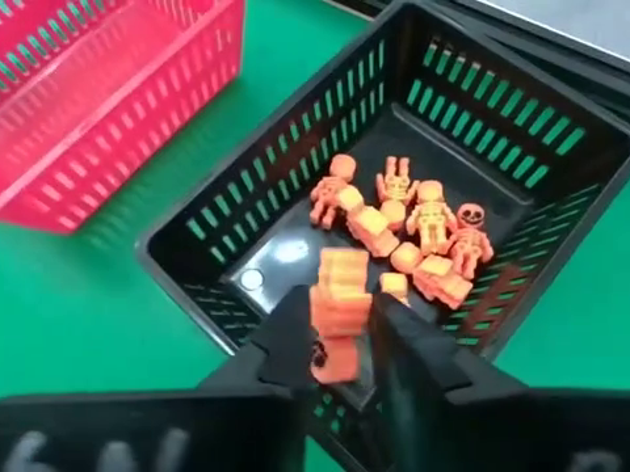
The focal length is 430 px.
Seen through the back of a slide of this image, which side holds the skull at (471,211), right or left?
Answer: Left
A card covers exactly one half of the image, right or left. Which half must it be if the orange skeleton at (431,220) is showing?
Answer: Left
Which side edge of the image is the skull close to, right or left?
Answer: Right
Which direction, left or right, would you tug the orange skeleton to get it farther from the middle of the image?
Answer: Right
